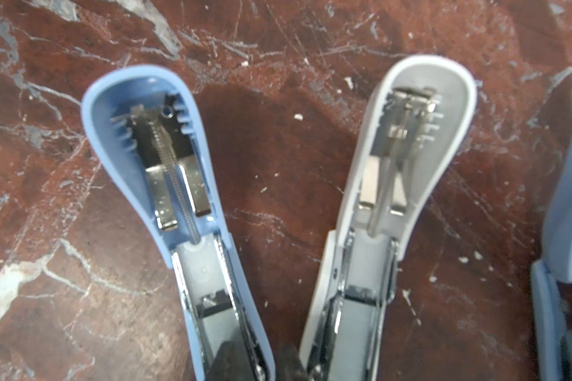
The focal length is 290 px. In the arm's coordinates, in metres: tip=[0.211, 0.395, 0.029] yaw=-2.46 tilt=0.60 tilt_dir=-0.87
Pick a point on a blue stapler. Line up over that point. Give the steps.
Blue stapler: at (128, 134)
Where the gripper would land: (249, 346)
Gap right in the image ~ -0.040 m
Gap up in the image ~ 0.067 m
Image right, in the arm's axes = (cos(yaw), sin(yaw)) = (cos(-2.46), sin(-2.46)) = (-0.777, -0.630)
Image up, in the arm's axes = (-sin(yaw), cos(yaw)) = (0.630, -0.777)
Move = gap right * image right + gap up * image up = -0.040 * (-0.777, -0.630) + 0.067 * (0.630, -0.777) = (0.073, -0.027) m
Target = tip + move = (0.211, 0.395) + (0.073, -0.027) = (0.284, 0.368) m
Length of the move = sqrt(0.073**2 + (-0.027)**2) = 0.078 m
Lined up before moving (within 0.02 m)? 0.078 >= 0.02, so no
